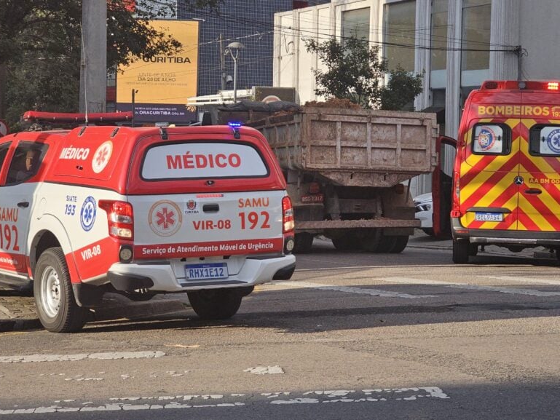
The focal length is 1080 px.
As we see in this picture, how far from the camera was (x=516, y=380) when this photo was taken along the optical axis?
23.0ft

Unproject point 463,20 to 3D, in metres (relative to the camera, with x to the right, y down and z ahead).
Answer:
(6.61, -6.82, 39.00)

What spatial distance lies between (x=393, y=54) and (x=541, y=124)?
27.0m

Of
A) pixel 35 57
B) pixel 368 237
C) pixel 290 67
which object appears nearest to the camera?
pixel 368 237

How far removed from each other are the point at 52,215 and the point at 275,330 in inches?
87.6

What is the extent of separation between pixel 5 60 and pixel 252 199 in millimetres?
16048

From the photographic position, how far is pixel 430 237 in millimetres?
27280

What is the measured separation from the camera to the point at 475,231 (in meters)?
16.9

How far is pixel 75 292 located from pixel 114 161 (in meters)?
1.18

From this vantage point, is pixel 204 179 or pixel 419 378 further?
pixel 204 179

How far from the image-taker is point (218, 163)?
30.9 feet

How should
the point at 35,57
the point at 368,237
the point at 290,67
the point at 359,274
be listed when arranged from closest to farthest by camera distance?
1. the point at 359,274
2. the point at 368,237
3. the point at 35,57
4. the point at 290,67

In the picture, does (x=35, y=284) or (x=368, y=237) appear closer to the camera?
(x=35, y=284)

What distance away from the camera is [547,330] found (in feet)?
30.8

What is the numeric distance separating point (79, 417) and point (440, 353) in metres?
3.12

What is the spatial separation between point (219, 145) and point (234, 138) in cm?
16

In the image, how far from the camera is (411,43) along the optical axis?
1655 inches

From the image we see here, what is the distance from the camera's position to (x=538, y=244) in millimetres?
16842

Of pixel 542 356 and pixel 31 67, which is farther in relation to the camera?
pixel 31 67

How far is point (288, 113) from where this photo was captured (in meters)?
19.2

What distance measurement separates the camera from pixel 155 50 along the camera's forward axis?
94.3 ft

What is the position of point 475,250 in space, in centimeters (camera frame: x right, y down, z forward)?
(336, 69, 1855)

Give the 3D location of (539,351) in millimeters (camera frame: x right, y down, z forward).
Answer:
(1968, 1069, 8195)
